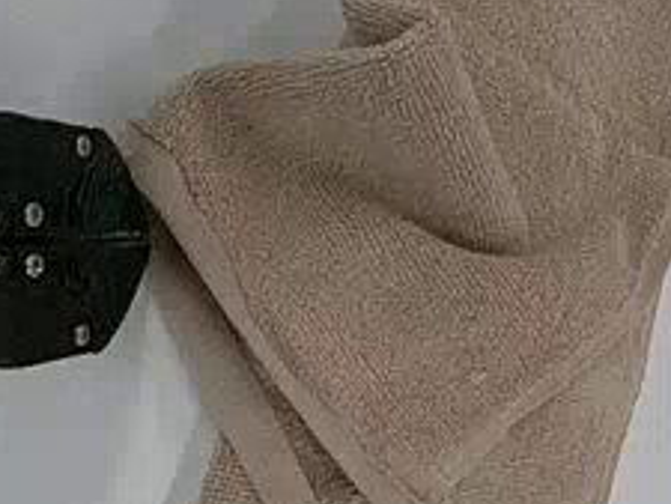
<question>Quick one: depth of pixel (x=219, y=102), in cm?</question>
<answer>19.7</answer>
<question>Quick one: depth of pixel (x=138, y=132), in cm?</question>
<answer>19.6</answer>
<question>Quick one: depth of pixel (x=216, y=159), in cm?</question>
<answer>20.3</answer>
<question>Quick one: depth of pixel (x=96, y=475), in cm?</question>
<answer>20.7</answer>
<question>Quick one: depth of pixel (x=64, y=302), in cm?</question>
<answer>16.3</answer>
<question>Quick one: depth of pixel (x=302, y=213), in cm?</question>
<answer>21.6</answer>
